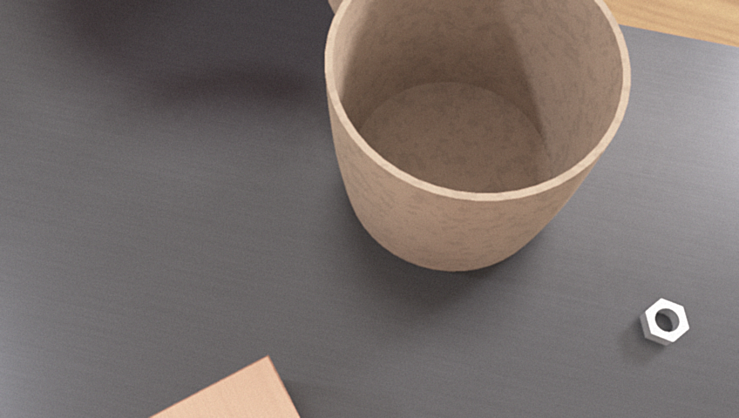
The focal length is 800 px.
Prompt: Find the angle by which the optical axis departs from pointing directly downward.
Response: 22 degrees

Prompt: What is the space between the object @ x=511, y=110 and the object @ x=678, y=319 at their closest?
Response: 4.4 cm

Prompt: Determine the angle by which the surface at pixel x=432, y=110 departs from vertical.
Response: 90 degrees

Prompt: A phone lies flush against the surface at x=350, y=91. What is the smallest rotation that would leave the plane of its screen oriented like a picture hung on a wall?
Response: 4 degrees

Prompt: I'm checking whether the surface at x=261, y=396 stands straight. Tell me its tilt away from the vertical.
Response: 90 degrees

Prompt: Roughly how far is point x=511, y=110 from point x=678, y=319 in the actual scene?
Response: 9.6 cm

